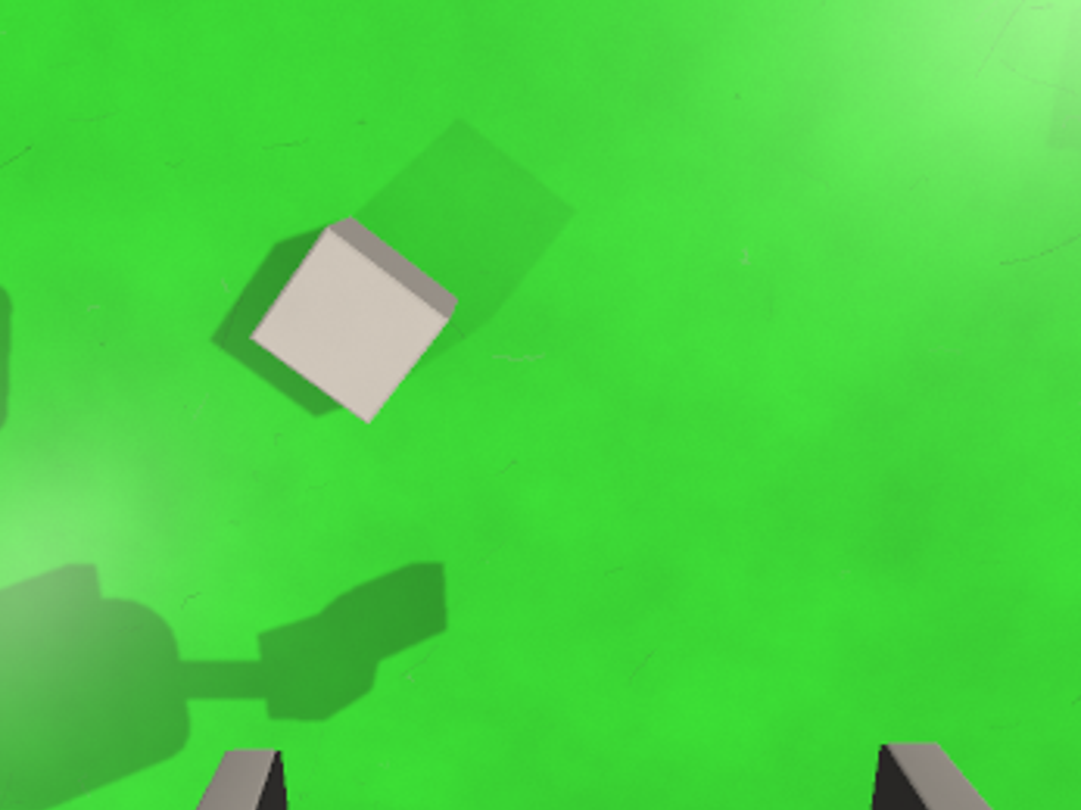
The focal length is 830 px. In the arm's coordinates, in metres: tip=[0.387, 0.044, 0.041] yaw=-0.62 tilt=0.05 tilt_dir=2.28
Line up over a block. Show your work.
Block: at (353, 319)
Where the gripper would land: (556, 487)
Gap right in the picture ≈ -0.043 m
Gap up in the picture ≈ 0.050 m
Picture right, in the arm's axes = (cos(yaw), sin(yaw)) = (cos(-0.62), sin(-0.62)) = (0.814, -0.581)
Picture up, in the arm's axes = (-sin(yaw), cos(yaw)) = (0.581, 0.814)
Move = gap right × picture right + gap up × picture up = -0.043 × (0.814, -0.581) + 0.050 × (0.581, 0.814) = (-0.006, 0.066) m
Target = tip + move = (0.387, 0.044) + (-0.006, 0.066) = (0.381, 0.110) m
Length of the move = √((-0.006)² + 0.066²) = 0.066 m
Lined up before the move (within 0.02 m)? 0.066 ≥ 0.02, so no
